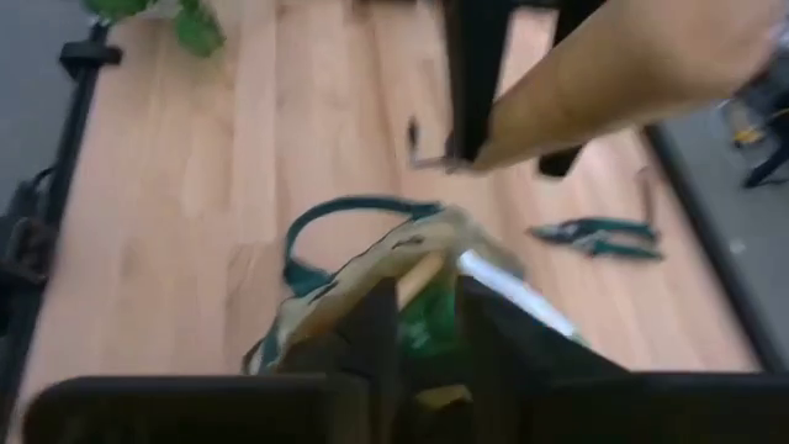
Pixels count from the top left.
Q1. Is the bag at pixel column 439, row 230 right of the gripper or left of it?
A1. right

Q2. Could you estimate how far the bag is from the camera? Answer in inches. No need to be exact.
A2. 12

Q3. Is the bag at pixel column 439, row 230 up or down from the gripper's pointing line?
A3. down

